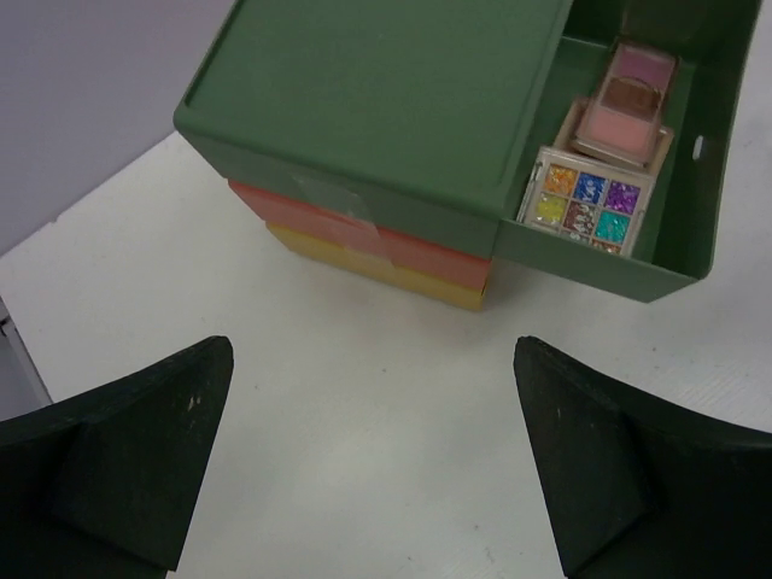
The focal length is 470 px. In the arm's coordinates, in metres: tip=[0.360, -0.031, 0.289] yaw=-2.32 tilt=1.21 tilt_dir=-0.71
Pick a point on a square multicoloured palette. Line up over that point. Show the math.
Square multicoloured palette: pixel (591, 202)
Spot straight below the gripper: (426, 416)
Error right in the image ~ 0.114 m
Error up in the image ~ 0.113 m
Image right, in the arm's axes = (cos(yaw), sin(yaw)) = (cos(-2.32), sin(-2.32)) = (-0.681, -0.732)
Image up, in the arm's axes = (-sin(yaw), cos(yaw)) = (0.732, -0.681)
Move = error right * image right + error up * image up = 0.114 * (-0.681, -0.732) + 0.113 * (0.732, -0.681) = (0.005, -0.160) m
Goal = tip + move = (0.360, -0.031) + (0.005, -0.160) = (0.365, -0.191) m
Distance to move = sqrt(0.005**2 + (-0.160)**2) = 0.160 m
Lined up before moving (within 0.02 m)? 0.160 >= 0.02, so no
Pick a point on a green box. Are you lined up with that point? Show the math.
Green box: pixel (403, 115)
Spot straight below the gripper: (426, 416)
Error right in the image ~ 0.005 m, after correcting for the viewing angle (in raw pixels, the point is left of the landing spot)
Error up in the image ~ 0.147 m
Image right, in the arm's axes = (cos(yaw), sin(yaw)) = (cos(-2.32), sin(-2.32)) = (-0.681, -0.732)
Image up, in the arm's axes = (-sin(yaw), cos(yaw)) = (0.732, -0.681)
Move = error right * image right + error up * image up = 0.005 * (-0.681, -0.732) + 0.147 * (0.732, -0.681) = (0.104, -0.104) m
Goal = tip + move = (0.360, -0.031) + (0.104, -0.104) = (0.464, -0.135) m
Distance to move = sqrt(0.104**2 + (-0.104)**2) = 0.147 m
Lined up (within 0.02 m)? 0.147 >= 0.02, so no
